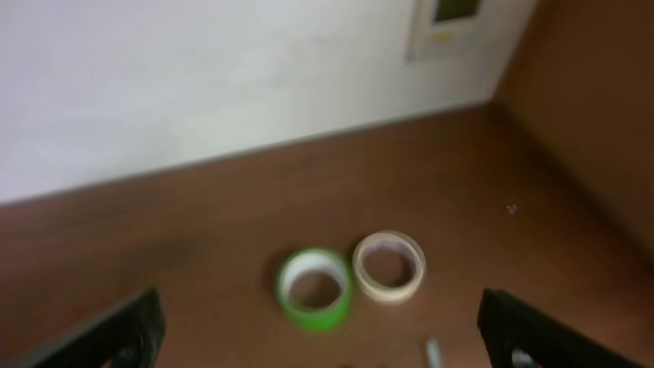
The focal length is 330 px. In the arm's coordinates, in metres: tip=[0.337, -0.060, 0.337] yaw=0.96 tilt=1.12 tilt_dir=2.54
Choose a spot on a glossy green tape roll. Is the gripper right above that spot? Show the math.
Glossy green tape roll: at (314, 289)
Spot straight below the gripper: below the image
Offset right in the image ≈ -0.019 m
Offset up in the image ≈ 0.142 m
Image right, in the arm's axes = (cos(yaw), sin(yaw)) = (cos(0.96), sin(0.96)) = (0.574, 0.819)
Image up, in the arm's axes = (-sin(yaw), cos(yaw)) = (-0.819, 0.574)
Move = offset right × image right + offset up × image up = -0.019 × (0.574, 0.819) + 0.142 × (-0.819, 0.574) = (-0.127, 0.066) m
Target = tip + move = (0.337, -0.060) + (-0.127, 0.066) = (0.210, 0.006) m
Distance to move = √((-0.127)² + 0.066²) = 0.143 m
Lined up (within 0.02 m)? 0.143 ≥ 0.02, so no
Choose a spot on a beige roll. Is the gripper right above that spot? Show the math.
Beige roll: at (388, 267)
Spot straight below the gripper: below the image
Offset right in the image ≈ 0.087 m
Offset up in the image ≈ 0.174 m
Image right, in the arm's axes = (cos(yaw), sin(yaw)) = (cos(0.96), sin(0.96)) = (0.574, 0.819)
Image up, in the arm's axes = (-sin(yaw), cos(yaw)) = (-0.819, 0.574)
Move = offset right × image right + offset up × image up = 0.087 × (0.574, 0.819) + 0.174 × (-0.819, 0.574) = (-0.093, 0.171) m
Target = tip + move = (0.337, -0.060) + (-0.093, 0.171) = (0.244, 0.111) m
Distance to move = √((-0.093)² + 0.171²) = 0.195 m
Lined up (within 0.02 m)? 0.195 ≥ 0.02, so no
